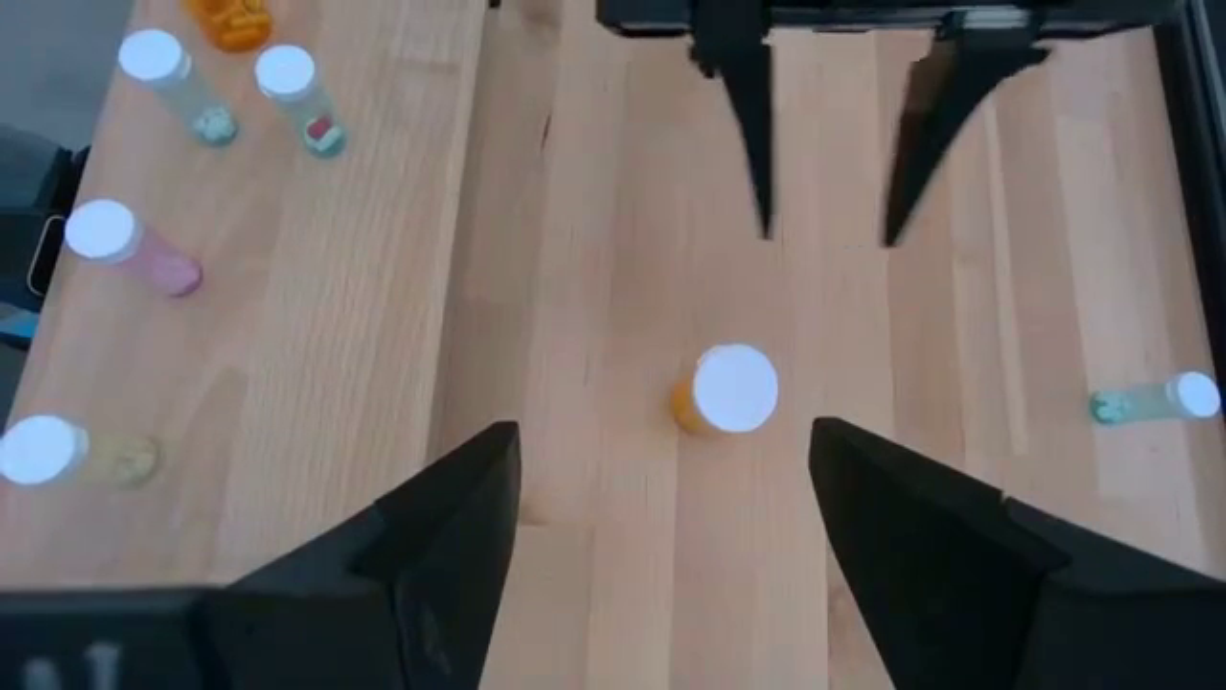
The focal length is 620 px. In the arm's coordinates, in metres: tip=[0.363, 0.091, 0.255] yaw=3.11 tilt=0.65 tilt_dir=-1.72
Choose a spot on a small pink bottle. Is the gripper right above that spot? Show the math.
Small pink bottle: pixel (108, 238)
Where the gripper would land: (591, 499)
Error right in the picture ≈ -0.213 m
Error up in the picture ≈ 0.100 m
Picture right, in the arm's axes = (cos(yaw), sin(yaw)) = (cos(3.11), sin(3.11)) = (-1.000, 0.032)
Picture up, in the arm's axes = (-sin(yaw), cos(yaw)) = (-0.032, -1.000)
Move = error right · picture right + error up · picture up = -0.213 · (-1.000, 0.032) + 0.100 · (-0.032, -1.000) = (0.210, -0.107) m
Goal = tip + move = (0.363, 0.091) + (0.210, -0.107) = (0.573, -0.016) m
Length of the move = √(0.210² + (-0.107)²) = 0.236 m
Lined up (within 0.02 m)? 0.236 ≥ 0.02, so no
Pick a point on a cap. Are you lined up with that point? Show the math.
Cap: pixel (45, 443)
Where the gripper would land: (591, 499)
Error right in the picture ≈ -0.220 m
Error up in the picture ≈ 0.014 m
Picture right, in the arm's axes = (cos(yaw), sin(yaw)) = (cos(3.11), sin(3.11)) = (-1.000, 0.032)
Picture up, in the arm's axes = (-sin(yaw), cos(yaw)) = (-0.032, -1.000)
Move = error right · picture right + error up · picture up = -0.220 · (-1.000, 0.032) + 0.014 · (-0.032, -1.000) = (0.220, -0.021) m
Goal = tip + move = (0.363, 0.091) + (0.220, -0.021) = (0.583, 0.070) m
Length of the move = √(0.220² + (-0.021)²) = 0.221 m
Lined up (within 0.02 m)? 0.221 ≥ 0.02, so no
